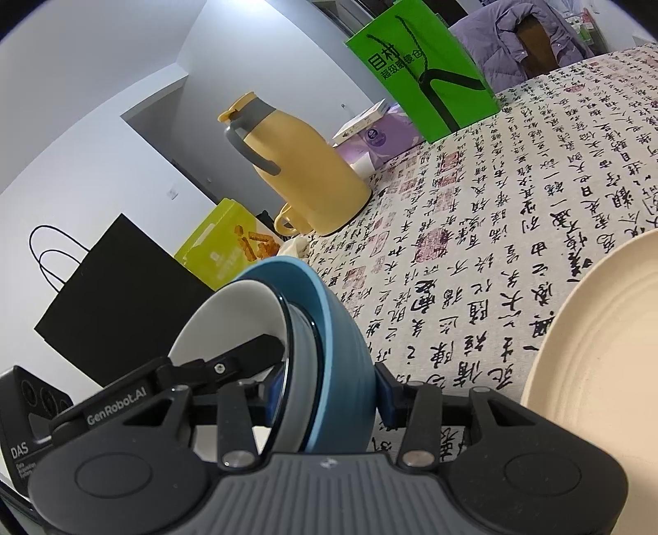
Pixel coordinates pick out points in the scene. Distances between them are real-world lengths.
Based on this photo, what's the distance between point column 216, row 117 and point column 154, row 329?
approximately 358.4 cm
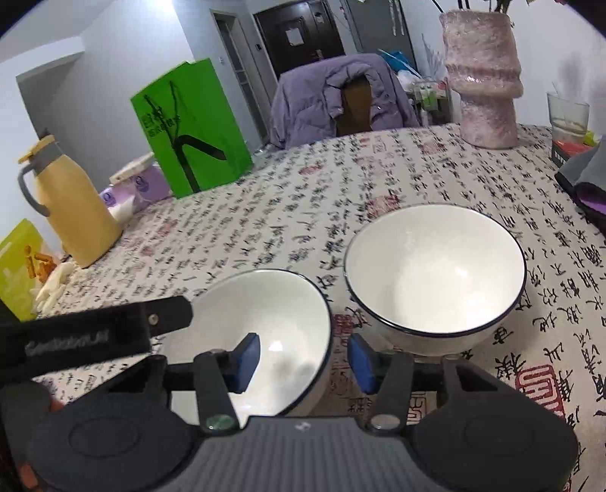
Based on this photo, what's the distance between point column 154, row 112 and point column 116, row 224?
approximately 28.1 cm
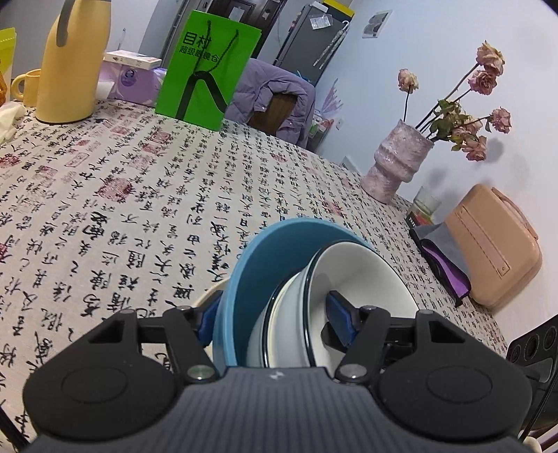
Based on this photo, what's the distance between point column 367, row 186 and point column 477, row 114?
approximately 64.3 cm
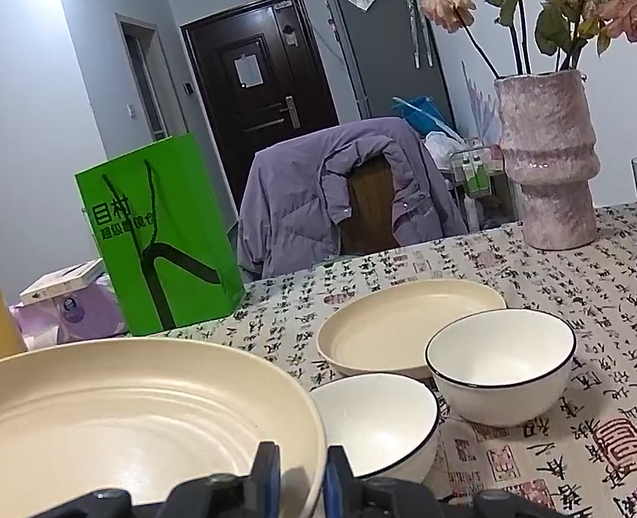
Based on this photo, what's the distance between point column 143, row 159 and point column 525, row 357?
approximately 56.6 cm
